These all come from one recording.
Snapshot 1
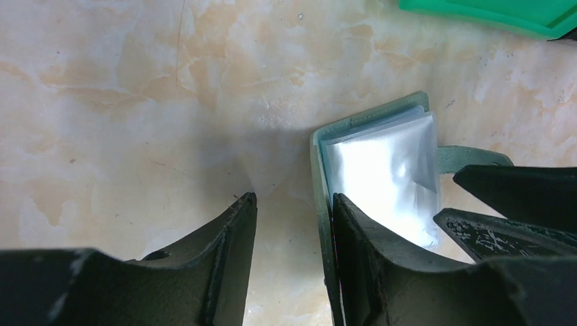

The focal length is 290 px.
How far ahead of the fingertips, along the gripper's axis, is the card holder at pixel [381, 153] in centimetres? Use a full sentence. For the fingertips to be even with the card holder at pixel [381, 153], the arm must advance 3.2 cm.
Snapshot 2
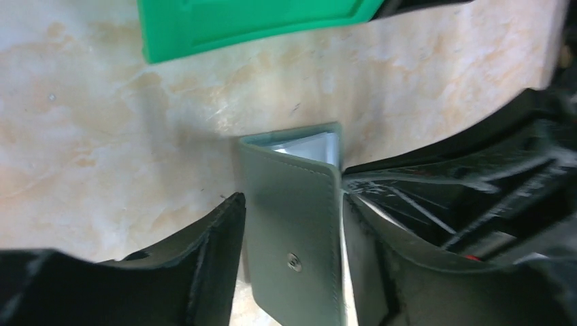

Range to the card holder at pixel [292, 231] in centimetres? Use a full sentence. From the viewpoint of this photo, the card holder at pixel [292, 231] is 14.6 cm away.
